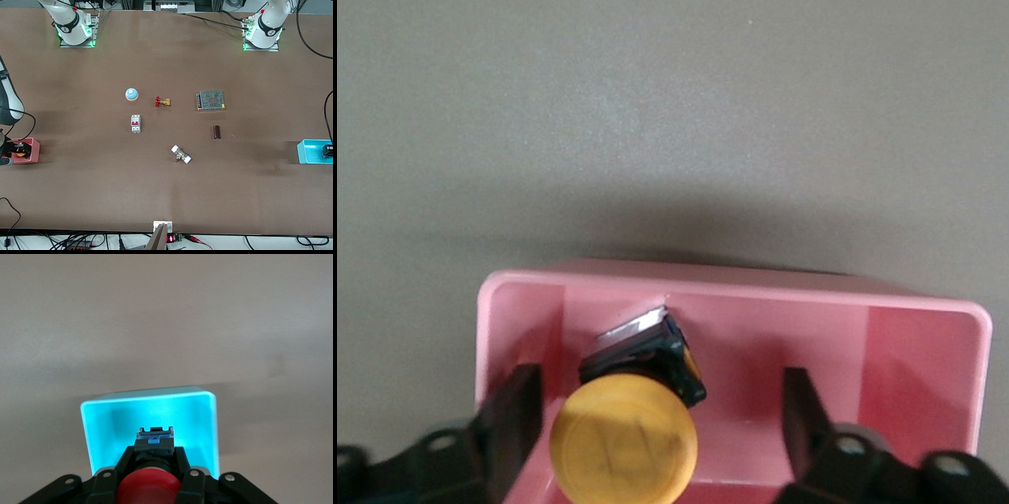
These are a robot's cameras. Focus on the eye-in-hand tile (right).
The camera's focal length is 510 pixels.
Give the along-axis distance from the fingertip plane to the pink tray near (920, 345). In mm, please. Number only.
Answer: 15
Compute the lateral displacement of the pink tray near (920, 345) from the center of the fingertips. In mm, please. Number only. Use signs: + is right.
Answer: +89
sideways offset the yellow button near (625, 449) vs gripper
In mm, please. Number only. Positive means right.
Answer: -9
